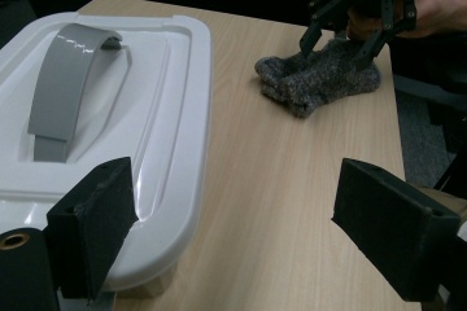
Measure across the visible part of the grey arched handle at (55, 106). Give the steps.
Physical size ≈ 8.5 cm
Edge pixels: (34, 152), (93, 28)
Apparent size = √((93 − 34)² + (152 − 28)²) = 137 px
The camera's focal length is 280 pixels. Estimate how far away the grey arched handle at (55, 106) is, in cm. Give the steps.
Depth = focal length × physical size ÷ apparent size = 280 × 8.5 ÷ 137 = 17.4 cm
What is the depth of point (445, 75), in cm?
37.4
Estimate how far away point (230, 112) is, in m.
0.379
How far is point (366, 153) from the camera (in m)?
0.335
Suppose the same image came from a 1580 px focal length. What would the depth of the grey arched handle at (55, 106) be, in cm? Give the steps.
Depth = focal length × physical size ÷ apparent size = 1580 × 8.5 ÷ 137 = 98.0 cm
